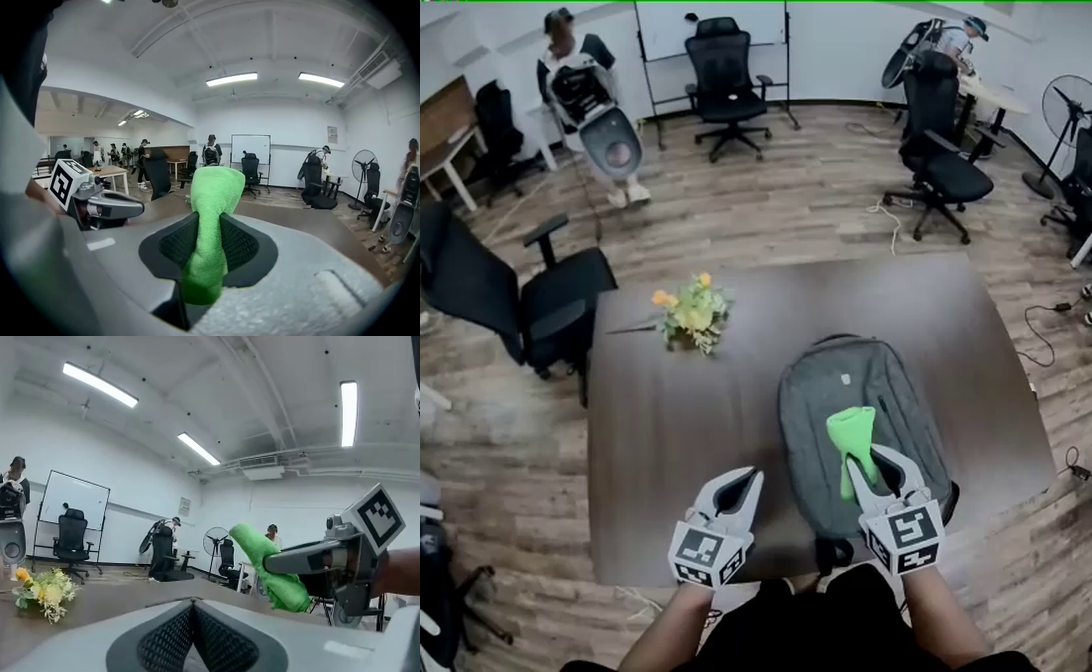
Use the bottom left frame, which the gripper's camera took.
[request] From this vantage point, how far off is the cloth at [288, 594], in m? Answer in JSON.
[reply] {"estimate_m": 0.16}
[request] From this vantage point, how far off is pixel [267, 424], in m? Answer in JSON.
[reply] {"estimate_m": 2.69}
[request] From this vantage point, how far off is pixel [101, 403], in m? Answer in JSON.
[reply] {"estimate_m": 2.21}
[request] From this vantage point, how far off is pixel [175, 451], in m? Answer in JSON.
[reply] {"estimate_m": 3.86}
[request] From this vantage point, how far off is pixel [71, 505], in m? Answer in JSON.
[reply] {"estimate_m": 1.99}
